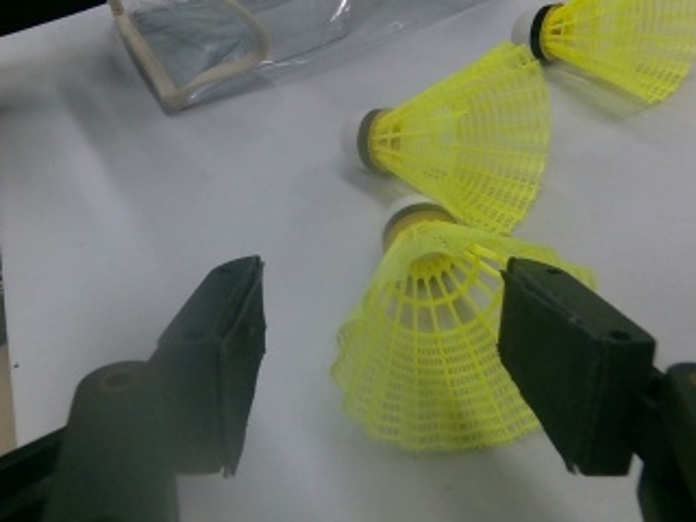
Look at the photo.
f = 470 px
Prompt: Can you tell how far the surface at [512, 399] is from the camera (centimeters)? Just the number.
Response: 13.1

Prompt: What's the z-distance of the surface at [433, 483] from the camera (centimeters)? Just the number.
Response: 12.3

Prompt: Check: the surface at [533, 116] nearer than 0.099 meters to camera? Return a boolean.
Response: False

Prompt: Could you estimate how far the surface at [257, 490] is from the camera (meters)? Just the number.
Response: 0.128

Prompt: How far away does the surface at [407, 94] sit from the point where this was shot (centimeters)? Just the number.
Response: 25.2

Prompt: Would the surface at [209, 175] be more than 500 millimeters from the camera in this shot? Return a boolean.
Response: False

